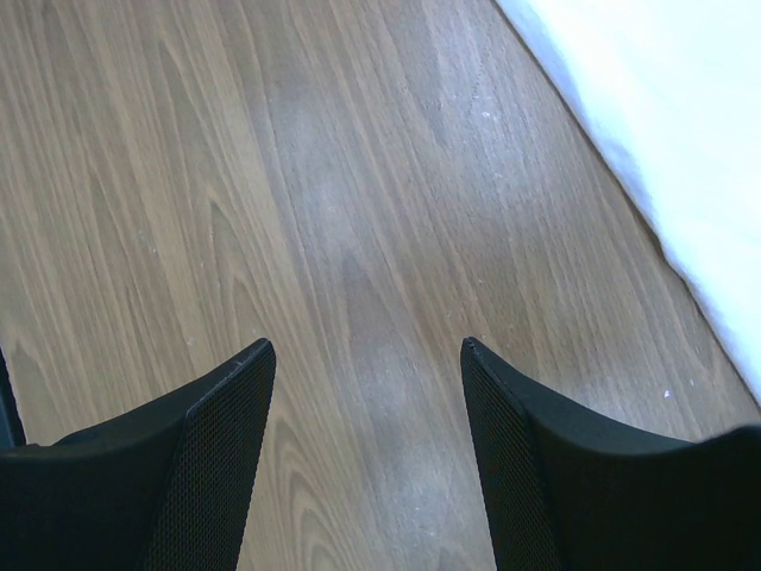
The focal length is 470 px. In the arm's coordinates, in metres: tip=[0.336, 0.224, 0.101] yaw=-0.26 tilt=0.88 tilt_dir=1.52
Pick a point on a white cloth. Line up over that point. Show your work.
White cloth: pixel (659, 76)
Spot straight below the gripper: (414, 324)
Offset right in the image: about 0.108 m
Offset up in the image: about 0.104 m
Image right, in the arm's axes = (cos(yaw), sin(yaw)) = (cos(-0.26), sin(-0.26)) = (0.966, -0.257)
Image up, in the arm's axes = (-sin(yaw), cos(yaw)) = (0.257, 0.966)
Move = offset right * image right + offset up * image up = 0.108 * (0.966, -0.257) + 0.104 * (0.257, 0.966) = (0.131, 0.073) m
Target = tip + move = (0.336, 0.224) + (0.131, 0.073) = (0.467, 0.297) m
Length of the move = sqrt(0.131^2 + 0.073^2) = 0.150 m
Lined up before moving (within 0.02 m)? 0.150 >= 0.02, so no
